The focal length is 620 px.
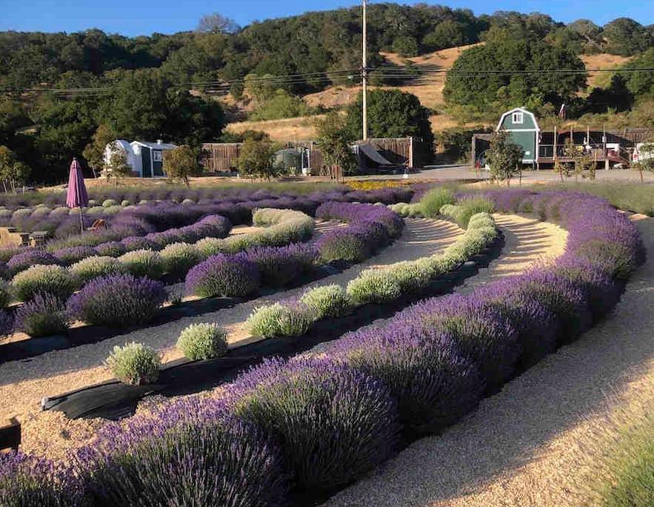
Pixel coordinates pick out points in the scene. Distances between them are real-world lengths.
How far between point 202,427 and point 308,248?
6972 millimetres

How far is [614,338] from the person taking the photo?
6.07 metres

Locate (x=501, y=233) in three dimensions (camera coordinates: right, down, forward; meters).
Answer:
(3.72, -0.44, 13.27)

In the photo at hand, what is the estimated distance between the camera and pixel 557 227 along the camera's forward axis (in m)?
14.8

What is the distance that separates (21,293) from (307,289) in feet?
12.1

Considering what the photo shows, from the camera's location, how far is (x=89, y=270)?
8.41 metres

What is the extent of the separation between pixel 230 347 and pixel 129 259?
4012mm

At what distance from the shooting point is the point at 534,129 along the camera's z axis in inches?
1722

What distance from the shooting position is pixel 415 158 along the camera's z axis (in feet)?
152

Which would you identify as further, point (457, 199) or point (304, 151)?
point (304, 151)

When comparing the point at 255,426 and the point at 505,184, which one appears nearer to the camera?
the point at 255,426

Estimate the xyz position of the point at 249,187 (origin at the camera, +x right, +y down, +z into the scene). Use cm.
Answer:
(-346, -298, 2788)

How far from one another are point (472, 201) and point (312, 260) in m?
8.57

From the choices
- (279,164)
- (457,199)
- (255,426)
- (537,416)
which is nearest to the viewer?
(255,426)

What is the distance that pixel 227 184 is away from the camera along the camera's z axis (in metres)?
31.3

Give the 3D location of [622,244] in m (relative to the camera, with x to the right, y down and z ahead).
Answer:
(3.90, -0.11, 8.19)

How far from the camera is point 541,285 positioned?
19.7ft

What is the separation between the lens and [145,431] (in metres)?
3.04

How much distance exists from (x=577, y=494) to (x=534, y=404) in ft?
4.44

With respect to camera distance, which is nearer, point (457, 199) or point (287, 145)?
point (457, 199)

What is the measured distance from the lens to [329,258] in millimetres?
10828

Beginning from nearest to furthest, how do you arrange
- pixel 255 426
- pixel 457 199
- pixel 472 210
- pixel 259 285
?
pixel 255 426 → pixel 259 285 → pixel 472 210 → pixel 457 199

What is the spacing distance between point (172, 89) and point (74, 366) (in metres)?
52.4
